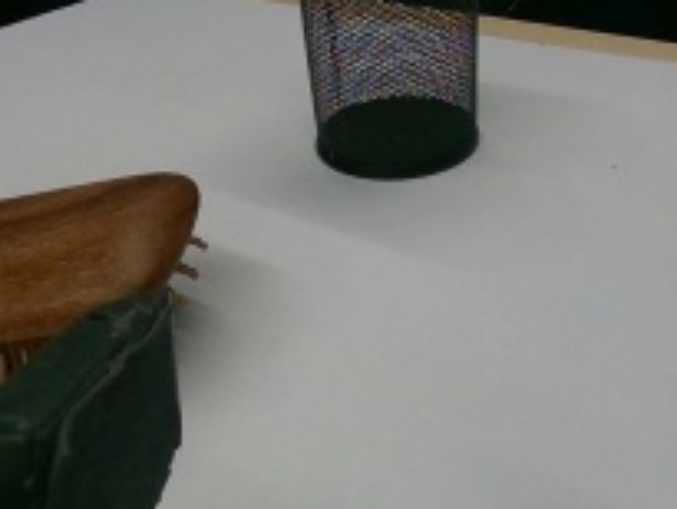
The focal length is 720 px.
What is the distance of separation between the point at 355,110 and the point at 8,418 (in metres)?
0.275

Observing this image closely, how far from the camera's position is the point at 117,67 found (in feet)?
1.650

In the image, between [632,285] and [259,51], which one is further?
[259,51]

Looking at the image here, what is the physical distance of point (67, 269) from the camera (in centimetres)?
21.6

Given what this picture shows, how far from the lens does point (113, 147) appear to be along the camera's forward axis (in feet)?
1.308

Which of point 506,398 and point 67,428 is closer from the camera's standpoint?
point 67,428

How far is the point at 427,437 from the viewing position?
0.685 feet

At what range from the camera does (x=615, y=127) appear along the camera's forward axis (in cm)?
36.1

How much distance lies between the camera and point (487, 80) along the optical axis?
16.74 inches

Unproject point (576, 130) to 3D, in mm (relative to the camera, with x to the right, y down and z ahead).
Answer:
(122, -63, 363)

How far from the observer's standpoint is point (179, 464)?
212 mm

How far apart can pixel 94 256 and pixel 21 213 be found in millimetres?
48

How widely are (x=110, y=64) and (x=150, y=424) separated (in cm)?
46.9

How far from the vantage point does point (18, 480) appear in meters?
0.062

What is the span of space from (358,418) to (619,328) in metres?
0.095

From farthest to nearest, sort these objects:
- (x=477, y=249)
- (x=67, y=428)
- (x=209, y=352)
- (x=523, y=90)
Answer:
(x=523, y=90), (x=477, y=249), (x=209, y=352), (x=67, y=428)

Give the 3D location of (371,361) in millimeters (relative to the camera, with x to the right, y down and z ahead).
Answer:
(11, 36, 239)

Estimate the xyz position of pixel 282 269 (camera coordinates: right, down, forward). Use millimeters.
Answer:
(-22, 6, 288)

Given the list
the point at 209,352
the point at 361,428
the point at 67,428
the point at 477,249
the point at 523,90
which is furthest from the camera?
the point at 523,90

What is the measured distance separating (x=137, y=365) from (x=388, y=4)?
0.246 meters

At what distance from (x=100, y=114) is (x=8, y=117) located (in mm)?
58

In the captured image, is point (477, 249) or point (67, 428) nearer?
point (67, 428)

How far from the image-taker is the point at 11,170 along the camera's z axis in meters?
0.386
